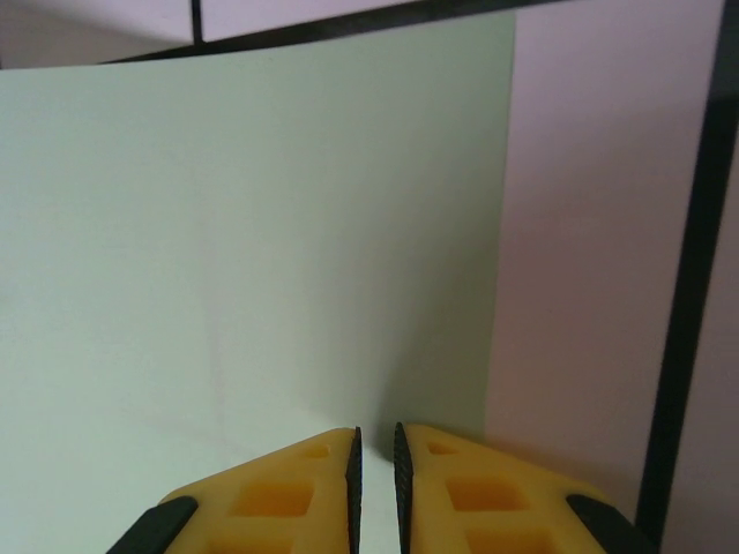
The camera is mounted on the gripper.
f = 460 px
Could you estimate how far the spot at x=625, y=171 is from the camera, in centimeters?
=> 6.6 centimeters
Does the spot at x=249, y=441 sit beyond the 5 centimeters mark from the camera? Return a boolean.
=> true
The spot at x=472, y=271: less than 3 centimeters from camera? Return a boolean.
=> false
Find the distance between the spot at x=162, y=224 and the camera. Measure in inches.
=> 4.8 inches
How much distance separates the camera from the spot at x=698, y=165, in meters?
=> 0.061 meters
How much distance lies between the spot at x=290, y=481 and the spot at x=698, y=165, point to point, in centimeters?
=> 7.4 centimeters
